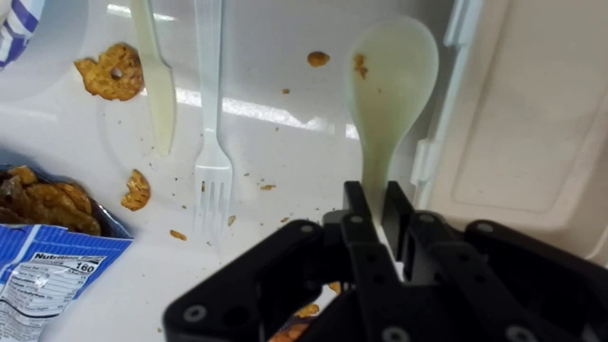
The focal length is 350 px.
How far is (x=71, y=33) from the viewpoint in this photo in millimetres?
216

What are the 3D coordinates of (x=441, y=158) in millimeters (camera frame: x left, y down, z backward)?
(-96, -10, -248)

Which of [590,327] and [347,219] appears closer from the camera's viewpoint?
[590,327]

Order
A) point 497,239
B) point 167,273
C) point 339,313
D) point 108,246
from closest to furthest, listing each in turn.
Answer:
point 339,313 → point 497,239 → point 108,246 → point 167,273

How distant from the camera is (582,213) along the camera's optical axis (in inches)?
10.04

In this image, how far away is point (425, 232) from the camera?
11.7cm

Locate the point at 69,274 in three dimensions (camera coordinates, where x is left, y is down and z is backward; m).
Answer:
(0.181, 0.078, -0.267)

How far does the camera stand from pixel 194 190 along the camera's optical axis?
0.260 metres

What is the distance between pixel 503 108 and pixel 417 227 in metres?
0.156

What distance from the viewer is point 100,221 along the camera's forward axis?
0.871ft

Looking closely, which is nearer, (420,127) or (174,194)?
(420,127)

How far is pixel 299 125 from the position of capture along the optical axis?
0.240m

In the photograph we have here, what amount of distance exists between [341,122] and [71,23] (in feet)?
0.586

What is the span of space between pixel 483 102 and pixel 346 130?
9.1 centimetres

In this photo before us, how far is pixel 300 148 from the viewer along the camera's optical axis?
0.247 meters

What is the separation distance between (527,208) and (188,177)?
0.252 m

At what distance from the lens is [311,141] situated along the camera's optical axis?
0.802ft
